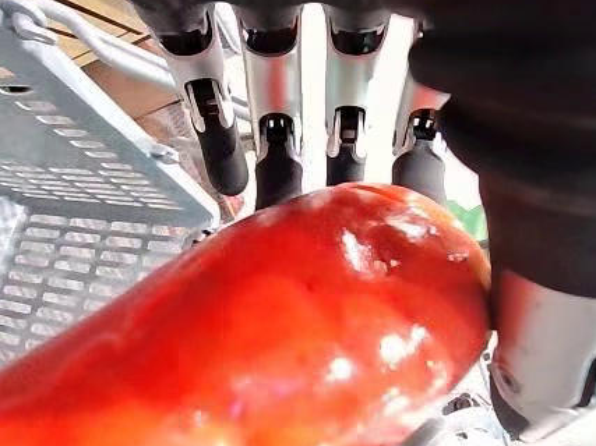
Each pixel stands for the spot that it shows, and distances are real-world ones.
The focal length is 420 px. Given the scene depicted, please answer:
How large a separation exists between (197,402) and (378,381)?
0.03 metres

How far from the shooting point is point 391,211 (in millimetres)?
94

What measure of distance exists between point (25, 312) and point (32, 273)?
0.03 m

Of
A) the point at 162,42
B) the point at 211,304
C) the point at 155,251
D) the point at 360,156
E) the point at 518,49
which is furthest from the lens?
the point at 155,251

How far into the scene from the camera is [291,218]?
9.1 centimetres

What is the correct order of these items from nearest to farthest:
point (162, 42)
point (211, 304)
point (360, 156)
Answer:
point (211, 304) → point (162, 42) → point (360, 156)

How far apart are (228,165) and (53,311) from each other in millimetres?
285

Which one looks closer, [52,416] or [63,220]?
[52,416]

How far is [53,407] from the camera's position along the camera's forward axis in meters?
0.06

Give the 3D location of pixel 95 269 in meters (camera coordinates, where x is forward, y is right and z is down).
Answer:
(0.366, -0.169, 0.040)

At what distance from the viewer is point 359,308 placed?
80mm

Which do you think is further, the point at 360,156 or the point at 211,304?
the point at 360,156

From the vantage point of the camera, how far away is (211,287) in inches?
3.06

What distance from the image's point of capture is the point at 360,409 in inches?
2.99

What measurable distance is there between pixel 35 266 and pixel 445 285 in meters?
0.39

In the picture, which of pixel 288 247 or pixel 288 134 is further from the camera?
pixel 288 134

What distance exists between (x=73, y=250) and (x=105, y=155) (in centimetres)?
14.8

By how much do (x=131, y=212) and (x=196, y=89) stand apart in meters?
0.24

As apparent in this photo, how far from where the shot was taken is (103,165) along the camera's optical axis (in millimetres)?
282

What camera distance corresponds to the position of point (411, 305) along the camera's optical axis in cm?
8.4

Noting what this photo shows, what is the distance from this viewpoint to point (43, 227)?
38.6 centimetres

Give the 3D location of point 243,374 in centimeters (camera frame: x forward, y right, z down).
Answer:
(7.0, -0.9, 2.5)

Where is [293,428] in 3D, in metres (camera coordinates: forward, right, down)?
(0.071, -0.001, 0.035)
